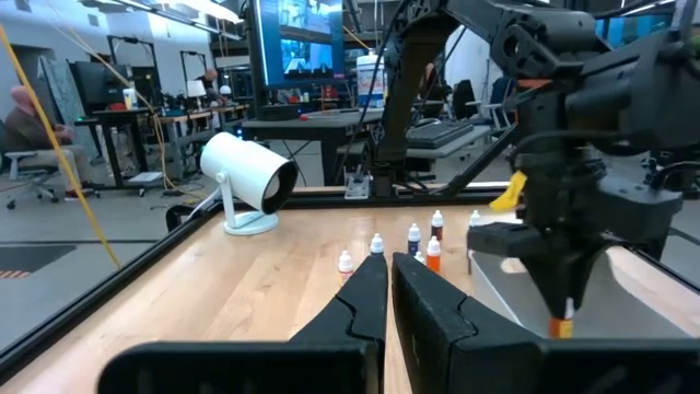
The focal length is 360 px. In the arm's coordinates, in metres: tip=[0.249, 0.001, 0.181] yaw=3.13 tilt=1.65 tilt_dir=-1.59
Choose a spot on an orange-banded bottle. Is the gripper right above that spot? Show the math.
Orange-banded bottle: at (560, 324)
Going straight down, the gripper lands: below the image
Error right in the image ≈ 0.160 m
Error up in the image ≈ 0.160 m
Image right, in the arm's axes = (cos(yaw), sin(yaw)) = (cos(3.13), sin(3.13)) = (-1.000, 0.012)
Image up, in the arm's axes = (-sin(yaw), cos(yaw)) = (-0.012, -1.000)
Move = error right * image right + error up * image up = 0.160 * (-1.000, 0.012) + 0.160 * (-0.012, -1.000) = (-0.162, -0.158) m
Target = tip + move = (0.249, 0.001) + (-0.162, -0.158) = (0.087, -0.157) m
Length of the move = sqrt((-0.162)^2 + (-0.158)^2) = 0.226 m
Lined up (within 0.02 m)? 0.226 >= 0.02, so no
